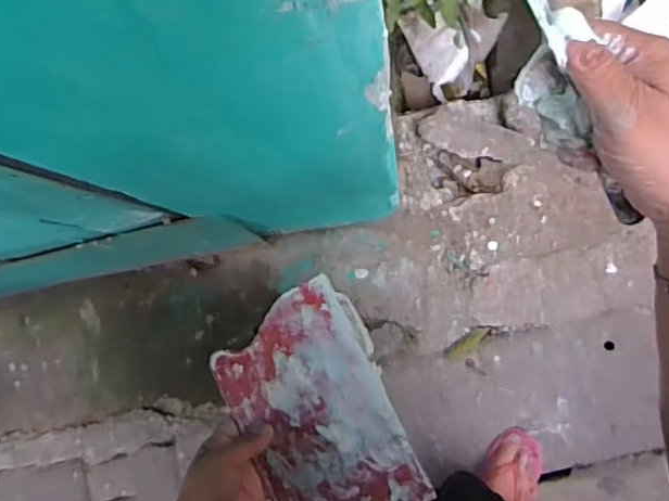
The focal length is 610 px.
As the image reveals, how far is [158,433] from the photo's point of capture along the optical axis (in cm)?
135.1

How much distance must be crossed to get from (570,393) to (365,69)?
3.212ft

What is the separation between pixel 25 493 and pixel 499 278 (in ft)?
3.787

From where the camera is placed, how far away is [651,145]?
11.07 inches

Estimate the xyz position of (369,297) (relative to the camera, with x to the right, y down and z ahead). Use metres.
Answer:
(0.073, 0.097, 1.277)

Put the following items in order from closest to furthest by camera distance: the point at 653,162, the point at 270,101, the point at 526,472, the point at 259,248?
the point at 653,162 → the point at 270,101 → the point at 526,472 → the point at 259,248

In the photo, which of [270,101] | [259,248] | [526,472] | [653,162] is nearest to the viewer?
[653,162]

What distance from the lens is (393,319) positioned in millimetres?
1263

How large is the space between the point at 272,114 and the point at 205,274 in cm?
90.6

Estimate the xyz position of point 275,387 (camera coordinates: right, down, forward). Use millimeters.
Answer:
(-57, 130, 588)

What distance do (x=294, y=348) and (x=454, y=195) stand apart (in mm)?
785

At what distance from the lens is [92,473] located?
4.493 ft

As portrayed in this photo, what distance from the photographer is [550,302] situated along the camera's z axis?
1209mm

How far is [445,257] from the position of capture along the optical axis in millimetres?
1260

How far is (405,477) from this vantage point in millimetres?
556

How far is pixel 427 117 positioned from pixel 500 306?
432 millimetres

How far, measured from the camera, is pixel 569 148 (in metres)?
0.338

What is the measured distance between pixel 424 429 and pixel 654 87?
1.057 m

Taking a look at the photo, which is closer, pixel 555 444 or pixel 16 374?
pixel 555 444

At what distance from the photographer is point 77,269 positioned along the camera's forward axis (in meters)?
1.419

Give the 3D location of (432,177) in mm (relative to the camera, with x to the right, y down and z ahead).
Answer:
(215, -162, 1337)

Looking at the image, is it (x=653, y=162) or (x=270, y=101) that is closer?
(x=653, y=162)

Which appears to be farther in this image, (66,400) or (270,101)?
(66,400)
